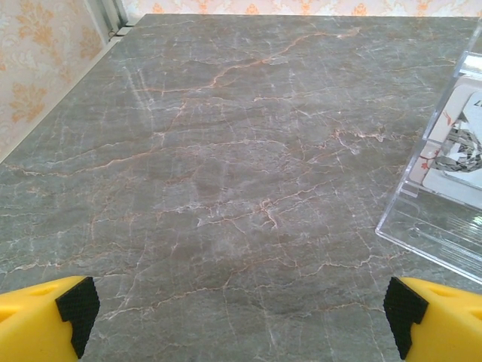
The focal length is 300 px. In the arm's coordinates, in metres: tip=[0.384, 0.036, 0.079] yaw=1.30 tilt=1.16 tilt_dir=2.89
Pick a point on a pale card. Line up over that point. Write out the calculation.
Pale card: pixel (459, 151)
Where the gripper would land: (249, 342)
Offset right in the picture ≈ 0.110 m
Offset up in the picture ≈ 0.075 m
Picture right, in the arm's axes = (cos(yaw), sin(yaw)) = (cos(1.30), sin(1.30)) = (0.267, 0.964)
Picture up, in the arm's axes = (-sin(yaw), cos(yaw)) = (-0.964, 0.267)
Move = offset right × picture right + offset up × picture up = 0.110 × (0.267, 0.964) + 0.075 × (-0.964, 0.267) = (-0.043, 0.126) m
New position = tip + move = (0.384, 0.036) + (-0.043, 0.126) = (0.341, 0.162) m
Distance to move = √((-0.043)² + 0.126²) = 0.133 m
Lined up before moving (within 0.02 m)? 0.133 ≥ 0.02, so no
